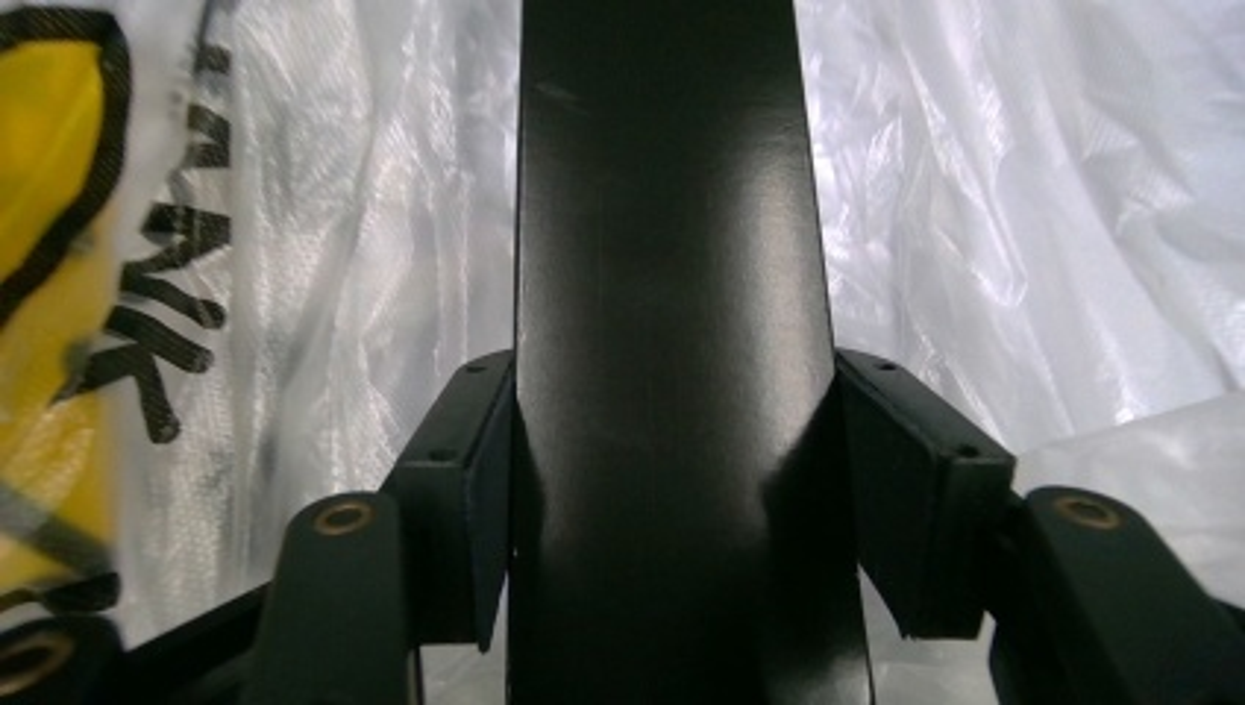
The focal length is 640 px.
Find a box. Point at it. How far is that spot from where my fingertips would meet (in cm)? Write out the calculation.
Where the fingertips would meet: pixel (671, 401), depth ≈ 11.2 cm
Box: pixel (662, 265), depth ≈ 8.5 cm
Forward = object depth - fingertip depth = 8.5 - 11.2 = -2.7 cm
Right of the fingertips ≈ -0.3 cm
Down from the fingertips ≈ -2.0 cm
Distance = sqrt(forward^2 + right^2 + down^2) = sqrt((-2.7)^2 + (-0.3)^2 + (-2.0)^2) = 3.4 cm
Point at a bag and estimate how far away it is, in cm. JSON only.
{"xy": [1014, 221], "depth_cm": 16.8}
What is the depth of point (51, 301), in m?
0.11
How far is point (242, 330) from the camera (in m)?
0.13
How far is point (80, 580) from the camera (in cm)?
10.5
